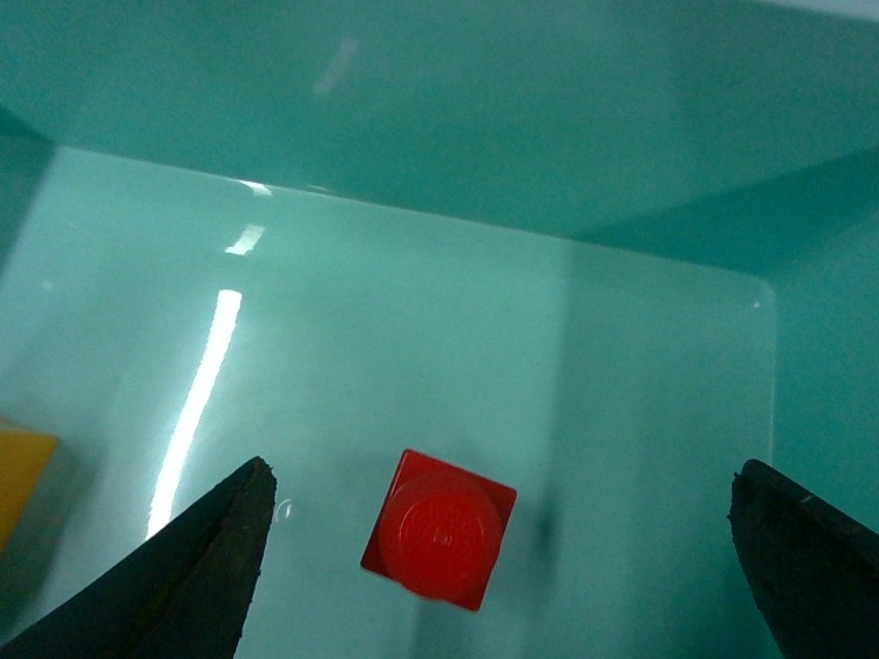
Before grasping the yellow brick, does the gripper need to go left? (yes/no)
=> Yes
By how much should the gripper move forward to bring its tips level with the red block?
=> ~0.7 centimeters
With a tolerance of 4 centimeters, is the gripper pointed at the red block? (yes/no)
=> Yes
